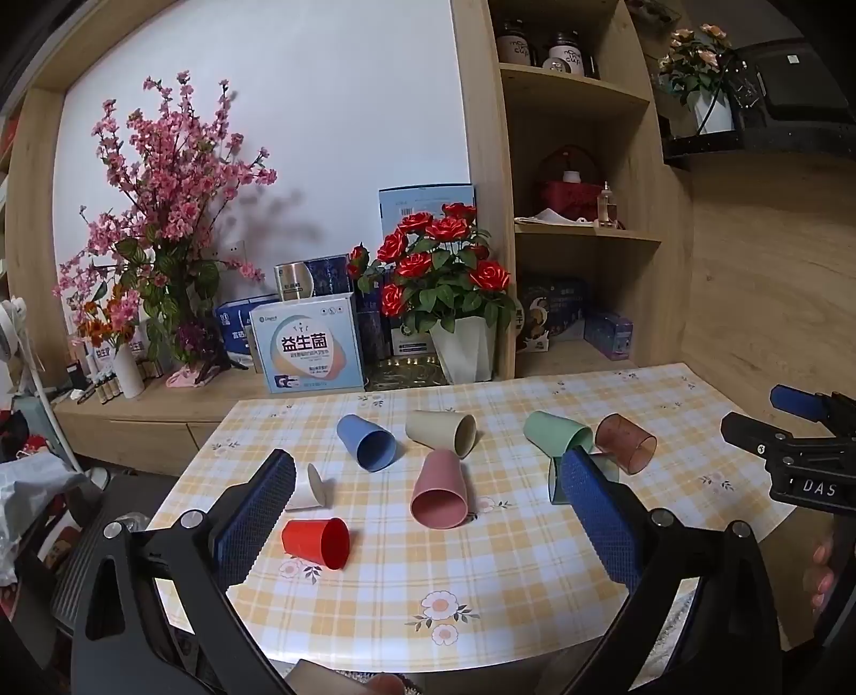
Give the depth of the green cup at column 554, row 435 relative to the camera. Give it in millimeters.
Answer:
The green cup at column 554, row 435 sits about 464 millimeters away.
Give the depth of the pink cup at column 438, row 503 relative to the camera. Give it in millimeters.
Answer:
The pink cup at column 438, row 503 sits about 413 millimeters away.
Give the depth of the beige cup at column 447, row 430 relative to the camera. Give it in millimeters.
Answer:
The beige cup at column 447, row 430 sits about 496 millimeters away.
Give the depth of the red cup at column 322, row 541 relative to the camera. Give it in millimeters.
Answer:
The red cup at column 322, row 541 sits about 309 millimeters away.
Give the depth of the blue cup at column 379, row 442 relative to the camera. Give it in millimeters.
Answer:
The blue cup at column 379, row 442 sits about 529 millimeters away.
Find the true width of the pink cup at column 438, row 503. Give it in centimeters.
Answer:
Best guess: 6.4 centimeters.
